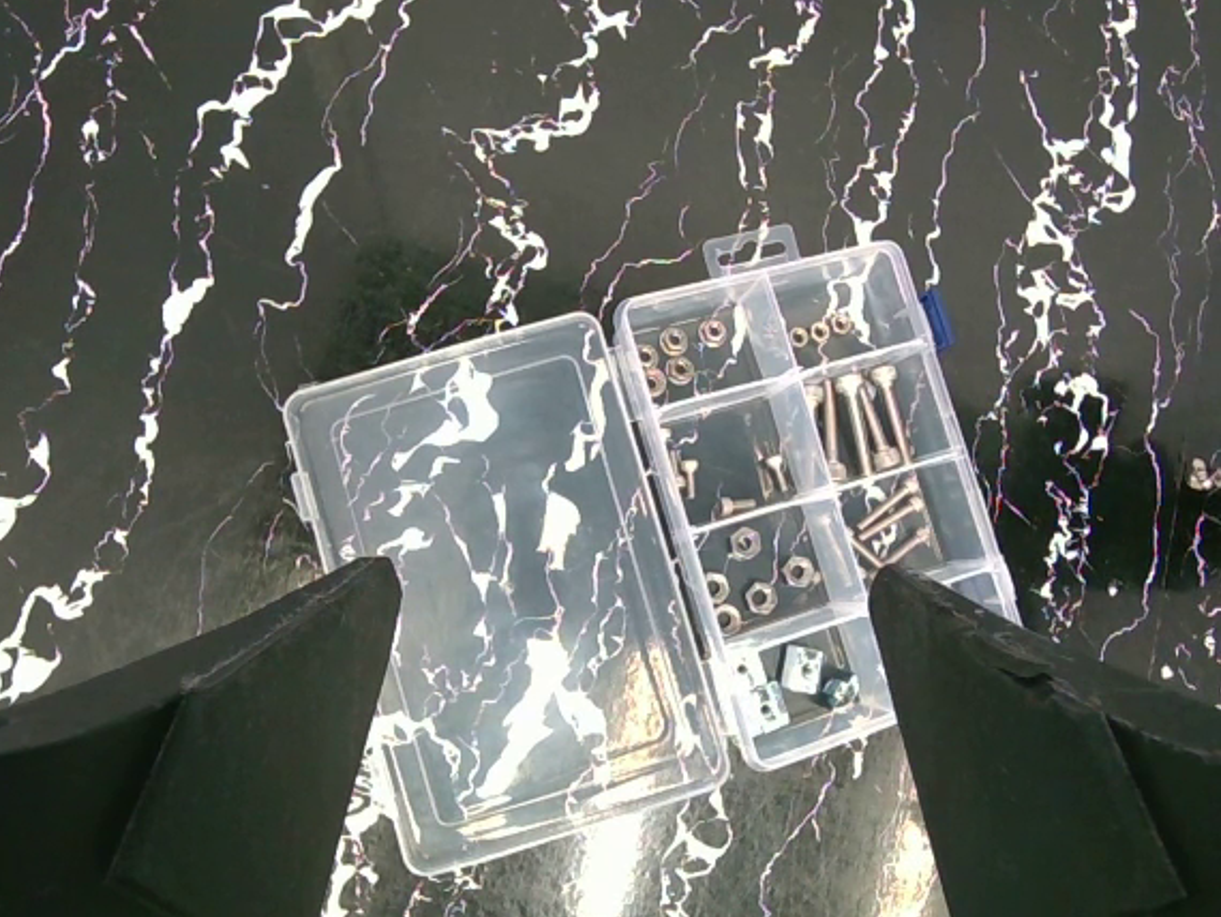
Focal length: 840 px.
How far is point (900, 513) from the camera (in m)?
0.390
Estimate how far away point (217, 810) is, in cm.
8.7
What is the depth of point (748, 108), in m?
0.406
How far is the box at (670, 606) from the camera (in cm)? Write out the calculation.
Actual size ≈ 21.2 cm
Edges: (577, 315), (725, 776)
Size in the image = √((725 − 577)² + (776 − 315)²) = 484 px
Depth = focal length × actual size / size in the image = 840 × 21.2 / 484 = 36.8 cm
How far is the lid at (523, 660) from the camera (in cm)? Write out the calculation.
Actual size ≈ 21.2 cm
Edges: (431, 354), (574, 830)
Size in the image = √((574 − 431)² + (830 − 354)²) = 497 px
Depth = focal length × actual size / size in the image = 840 × 21.2 / 497 = 35.8 cm
